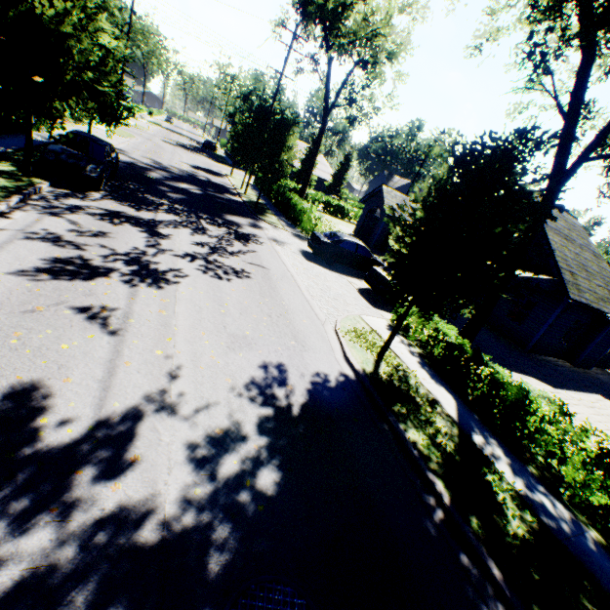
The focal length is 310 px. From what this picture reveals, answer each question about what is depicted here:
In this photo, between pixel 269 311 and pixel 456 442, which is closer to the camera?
pixel 456 442

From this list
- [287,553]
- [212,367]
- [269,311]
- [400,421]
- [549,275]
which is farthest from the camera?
[549,275]

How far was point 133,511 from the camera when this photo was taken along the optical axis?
3500mm

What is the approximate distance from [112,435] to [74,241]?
648 centimetres

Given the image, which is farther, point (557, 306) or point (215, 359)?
point (557, 306)

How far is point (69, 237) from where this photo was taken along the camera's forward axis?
8.42 m

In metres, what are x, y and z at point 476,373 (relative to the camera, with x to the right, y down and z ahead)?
(4.93, 1.96, 8.96)

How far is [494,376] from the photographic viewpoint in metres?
8.39

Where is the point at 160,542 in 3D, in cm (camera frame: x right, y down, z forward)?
(-154, 254, 336)

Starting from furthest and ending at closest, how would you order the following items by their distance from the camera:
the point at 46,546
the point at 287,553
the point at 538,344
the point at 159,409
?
the point at 538,344 > the point at 159,409 > the point at 287,553 > the point at 46,546

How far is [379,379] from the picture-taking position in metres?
8.00

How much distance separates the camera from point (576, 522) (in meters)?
6.12

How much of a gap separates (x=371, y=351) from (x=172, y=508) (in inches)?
261

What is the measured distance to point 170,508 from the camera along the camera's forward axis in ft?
12.1

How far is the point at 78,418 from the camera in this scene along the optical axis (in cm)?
418

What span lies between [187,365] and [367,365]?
4652 millimetres

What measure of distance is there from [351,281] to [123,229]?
10008 mm

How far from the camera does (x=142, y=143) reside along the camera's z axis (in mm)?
29753

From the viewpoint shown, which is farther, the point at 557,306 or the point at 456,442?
the point at 557,306

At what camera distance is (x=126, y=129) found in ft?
114

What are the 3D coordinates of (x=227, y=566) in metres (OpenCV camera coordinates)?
(-0.84, 2.84, 3.40)

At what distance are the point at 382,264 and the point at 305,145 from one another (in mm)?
49487

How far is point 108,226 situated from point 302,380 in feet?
26.5
